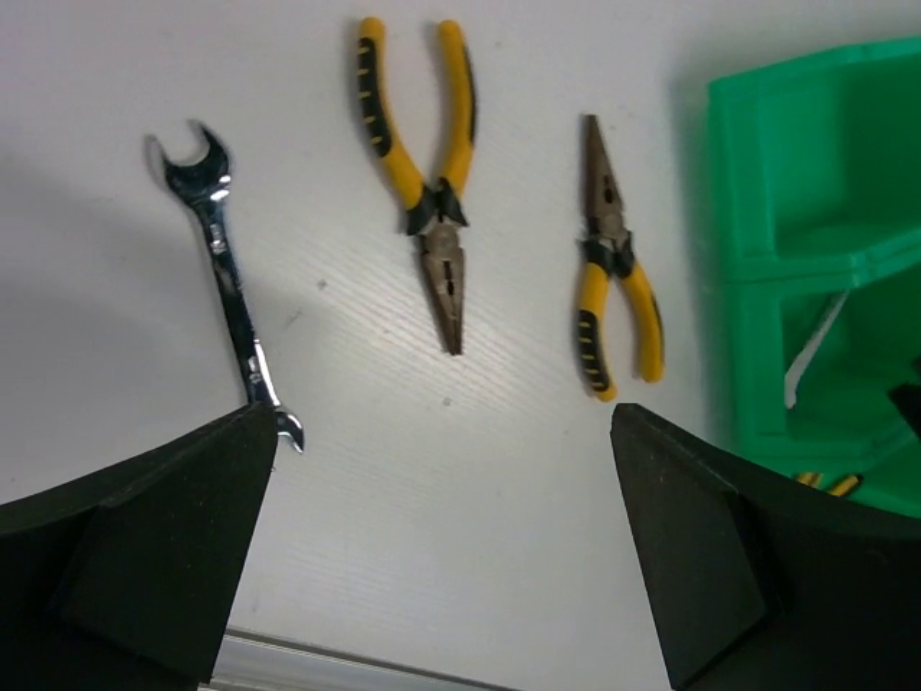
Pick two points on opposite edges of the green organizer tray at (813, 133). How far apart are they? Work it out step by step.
Actual size ≈ 24.6 cm
Edge pixels: (815, 55), (815, 470)
Size in pixels = 470 − 55 = 415 px
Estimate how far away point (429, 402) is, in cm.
30.2
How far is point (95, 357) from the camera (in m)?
0.232
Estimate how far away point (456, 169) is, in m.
0.274
